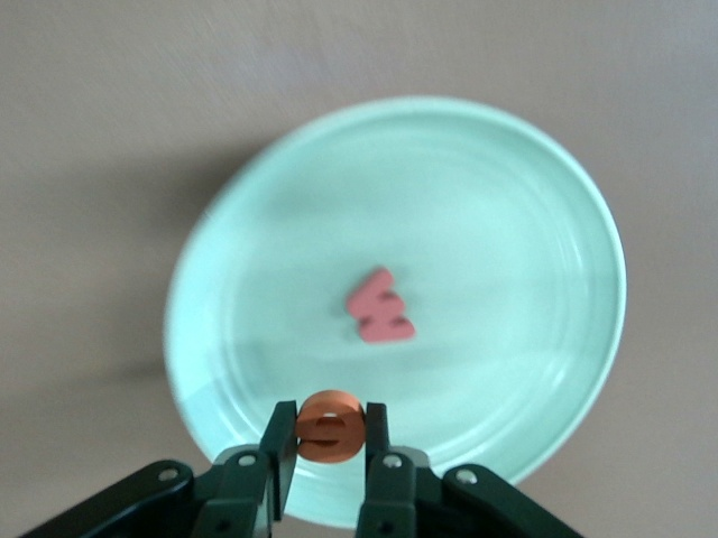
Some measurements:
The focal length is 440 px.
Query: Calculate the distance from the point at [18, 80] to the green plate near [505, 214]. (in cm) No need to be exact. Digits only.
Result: 20
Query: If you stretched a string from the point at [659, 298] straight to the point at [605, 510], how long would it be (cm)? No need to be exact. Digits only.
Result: 14
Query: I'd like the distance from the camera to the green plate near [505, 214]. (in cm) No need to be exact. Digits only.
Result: 19
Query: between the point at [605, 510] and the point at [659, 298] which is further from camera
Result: point at [605, 510]
